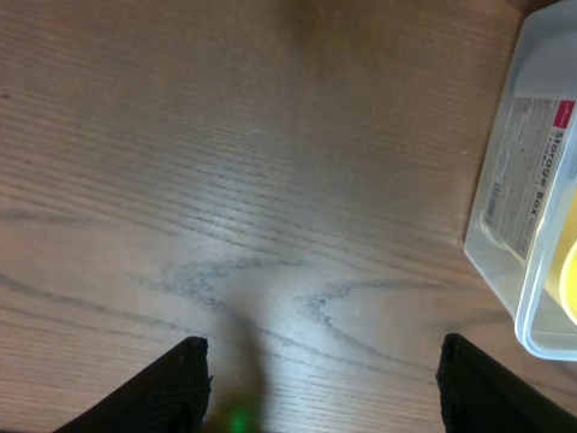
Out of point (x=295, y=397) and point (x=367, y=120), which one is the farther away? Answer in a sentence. I think point (x=295, y=397).
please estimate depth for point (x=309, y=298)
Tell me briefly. Estimated at 290 millimetres.
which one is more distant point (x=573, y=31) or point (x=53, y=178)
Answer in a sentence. It's point (x=53, y=178).
